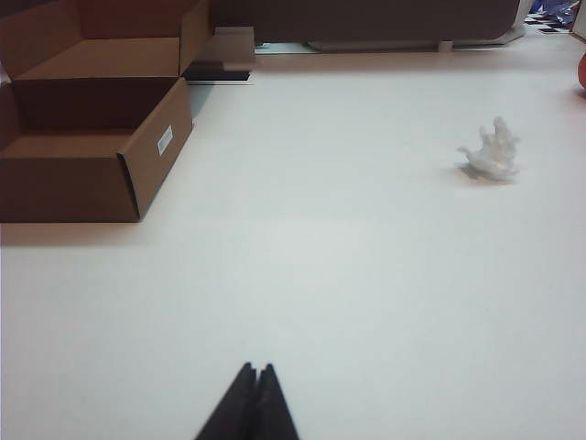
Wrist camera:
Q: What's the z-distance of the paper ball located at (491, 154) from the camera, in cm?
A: 38.9
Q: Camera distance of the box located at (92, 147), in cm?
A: 45.3
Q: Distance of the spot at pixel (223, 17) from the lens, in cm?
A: 68.5
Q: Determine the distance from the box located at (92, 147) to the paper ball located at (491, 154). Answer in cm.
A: 40.8
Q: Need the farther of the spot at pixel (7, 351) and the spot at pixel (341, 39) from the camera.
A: spot at pixel (341, 39)
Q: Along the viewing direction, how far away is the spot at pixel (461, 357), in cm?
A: 23.7
